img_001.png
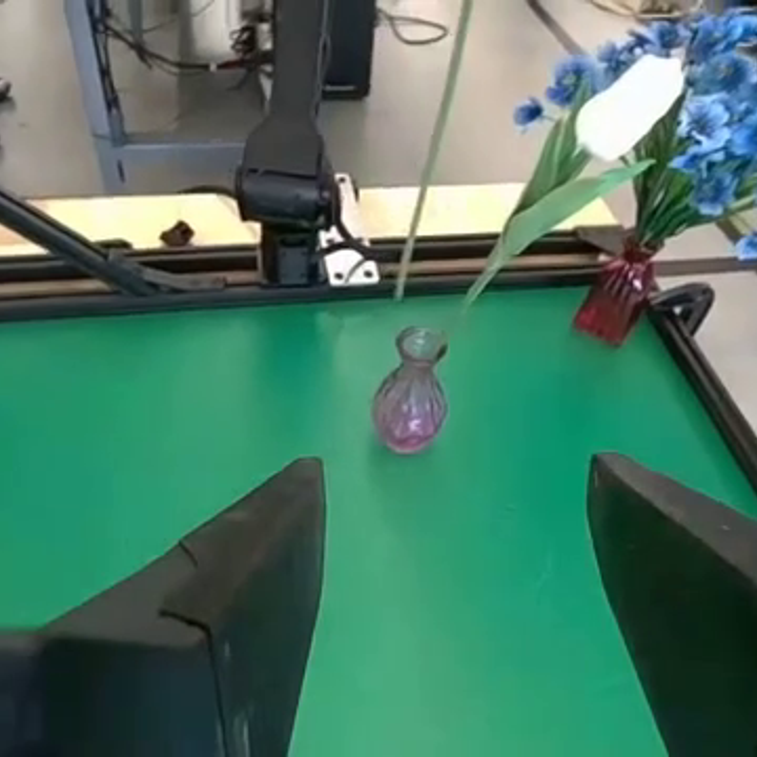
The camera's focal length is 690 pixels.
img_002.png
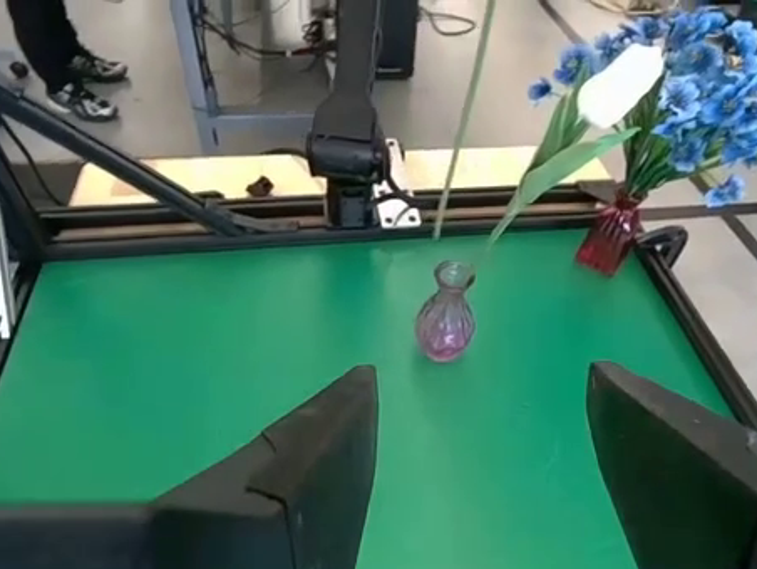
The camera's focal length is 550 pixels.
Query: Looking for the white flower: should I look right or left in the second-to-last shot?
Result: right
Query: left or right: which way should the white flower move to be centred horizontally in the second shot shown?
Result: left
